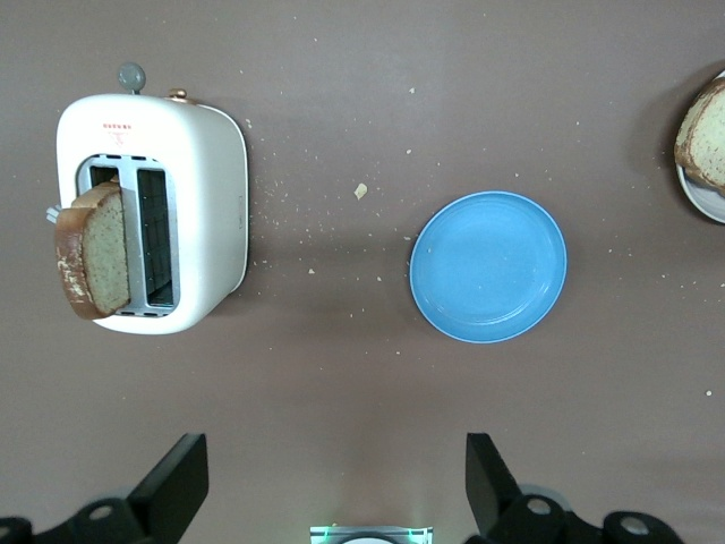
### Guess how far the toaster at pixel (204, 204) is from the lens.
Looks like 403 mm.

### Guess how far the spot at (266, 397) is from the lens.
Looks like 627 mm.

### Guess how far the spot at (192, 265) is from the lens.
Looks like 407 mm.

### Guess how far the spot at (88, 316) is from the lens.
Looks like 364 mm.

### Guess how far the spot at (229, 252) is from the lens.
Looks like 479 mm.

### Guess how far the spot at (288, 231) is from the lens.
Looks like 560 mm.

